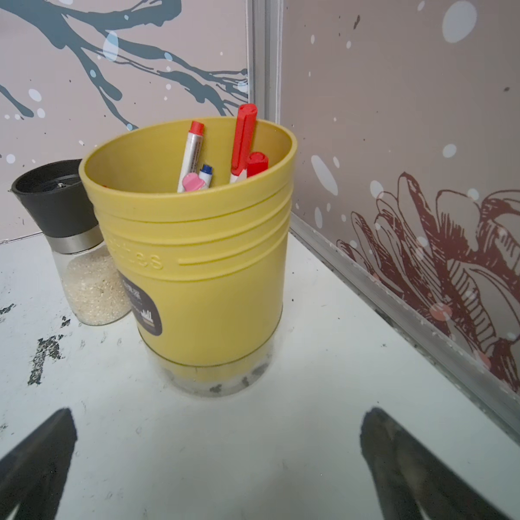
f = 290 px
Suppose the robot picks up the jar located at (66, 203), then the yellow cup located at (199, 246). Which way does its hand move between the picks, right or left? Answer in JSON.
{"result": "right"}
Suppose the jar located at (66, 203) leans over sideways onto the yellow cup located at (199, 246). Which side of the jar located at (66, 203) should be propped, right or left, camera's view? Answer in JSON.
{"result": "right"}
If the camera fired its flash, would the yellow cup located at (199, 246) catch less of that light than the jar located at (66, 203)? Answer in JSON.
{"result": "no"}
